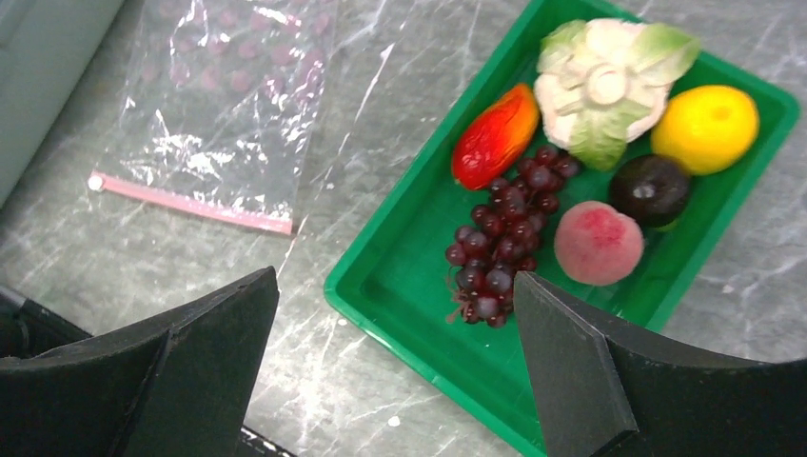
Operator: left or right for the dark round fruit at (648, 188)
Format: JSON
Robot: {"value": "right"}
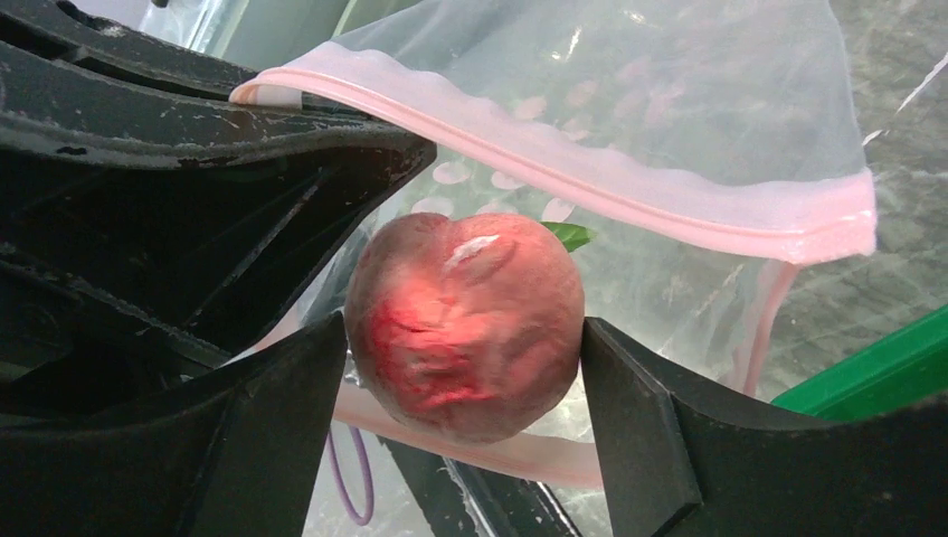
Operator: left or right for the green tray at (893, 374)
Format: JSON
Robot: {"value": "right"}
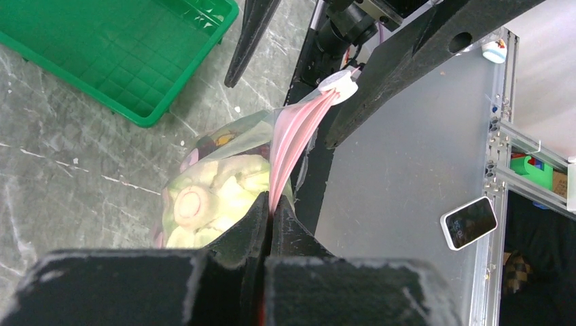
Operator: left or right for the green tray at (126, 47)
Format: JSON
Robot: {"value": "left"}
